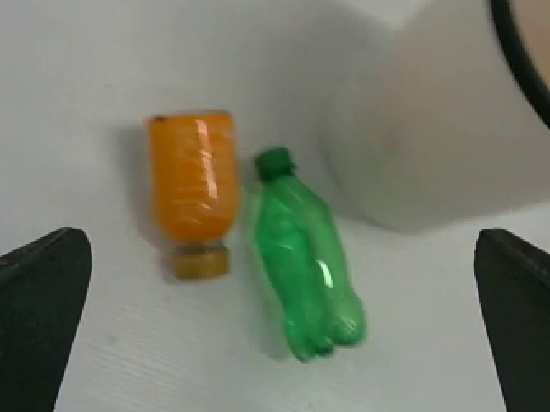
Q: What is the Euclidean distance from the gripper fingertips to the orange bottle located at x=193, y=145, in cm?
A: Around 29.7cm.
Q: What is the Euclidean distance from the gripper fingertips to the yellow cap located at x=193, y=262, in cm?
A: Around 30.7cm.
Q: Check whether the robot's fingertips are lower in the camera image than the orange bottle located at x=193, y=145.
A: Yes.
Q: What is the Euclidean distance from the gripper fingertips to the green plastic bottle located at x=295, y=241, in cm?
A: Around 33.0cm.
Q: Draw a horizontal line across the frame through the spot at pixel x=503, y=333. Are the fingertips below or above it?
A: Above.
